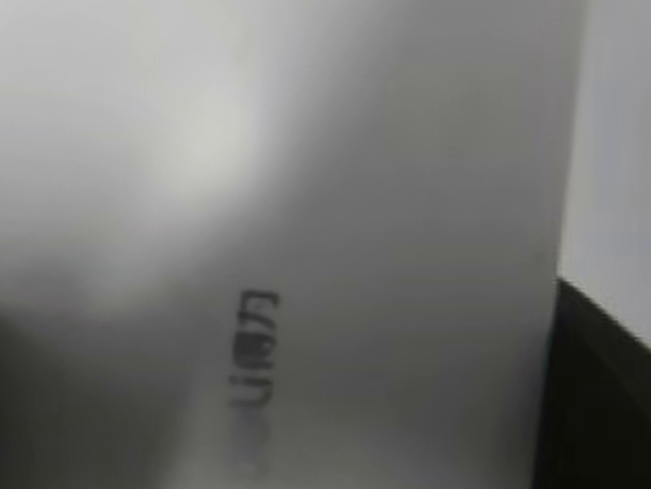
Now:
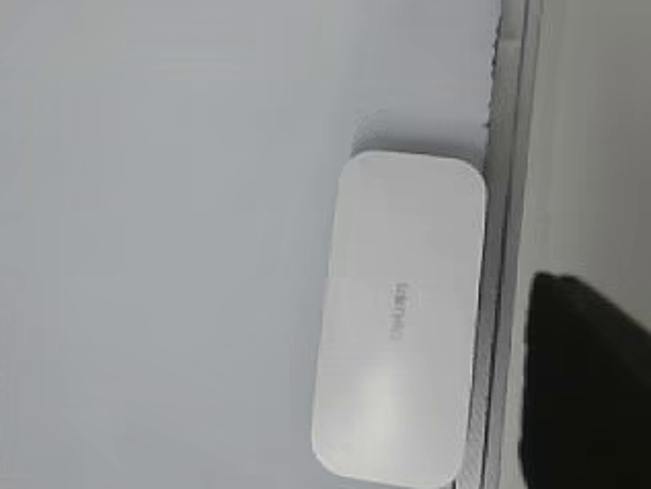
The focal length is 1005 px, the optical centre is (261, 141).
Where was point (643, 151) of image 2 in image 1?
out of view
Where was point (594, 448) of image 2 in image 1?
on the gripper
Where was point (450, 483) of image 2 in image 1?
out of view
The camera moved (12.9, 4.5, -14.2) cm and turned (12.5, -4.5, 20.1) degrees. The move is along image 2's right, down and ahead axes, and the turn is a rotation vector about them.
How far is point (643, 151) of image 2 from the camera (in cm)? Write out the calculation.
Match in image 1: out of view, so can't triangulate
Depth by eye ≈ 42.1 cm
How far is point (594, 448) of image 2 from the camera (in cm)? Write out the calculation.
Match in image 1: it moves with the camera, so can't triangulate
Depth by eye ≈ 9.8 cm
